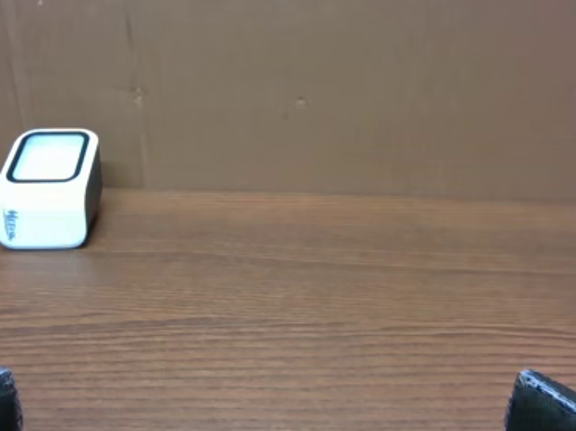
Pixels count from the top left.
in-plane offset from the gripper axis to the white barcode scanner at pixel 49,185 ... left by 20.7 cm and down by 10.7 cm
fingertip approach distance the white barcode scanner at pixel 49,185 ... 38.0 cm
